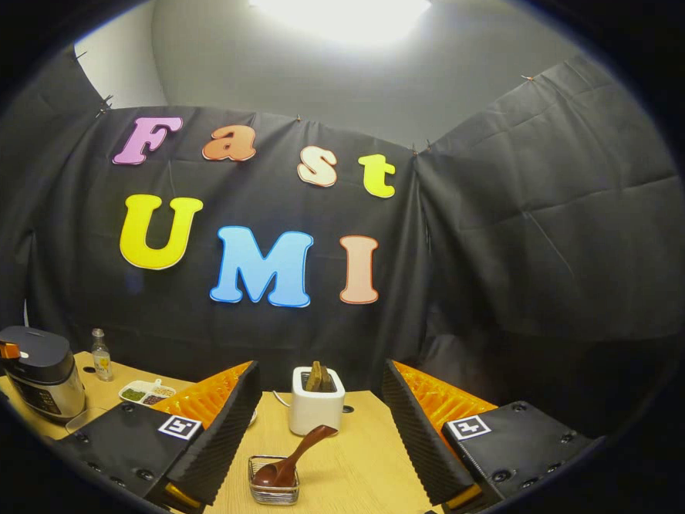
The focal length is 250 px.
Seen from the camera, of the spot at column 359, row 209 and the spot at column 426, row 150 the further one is the spot at column 426, row 150.
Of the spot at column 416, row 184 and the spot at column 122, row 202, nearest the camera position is the spot at column 122, row 202.
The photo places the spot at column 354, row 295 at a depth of 94.4 cm.
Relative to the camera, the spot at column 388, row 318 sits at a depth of 97.1 cm.
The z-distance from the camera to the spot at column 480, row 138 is 82.9 cm.
